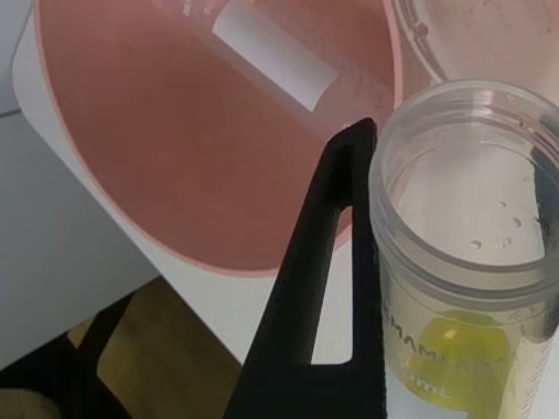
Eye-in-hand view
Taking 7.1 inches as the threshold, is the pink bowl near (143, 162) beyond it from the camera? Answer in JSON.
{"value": true}
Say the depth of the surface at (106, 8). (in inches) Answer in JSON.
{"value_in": 11.1}
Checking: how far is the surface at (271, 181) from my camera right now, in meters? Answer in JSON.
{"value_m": 0.291}
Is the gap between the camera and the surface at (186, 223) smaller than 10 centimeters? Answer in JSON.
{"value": false}
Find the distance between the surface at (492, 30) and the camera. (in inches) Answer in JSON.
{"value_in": 9.8}
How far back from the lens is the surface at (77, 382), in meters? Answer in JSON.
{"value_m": 1.091}
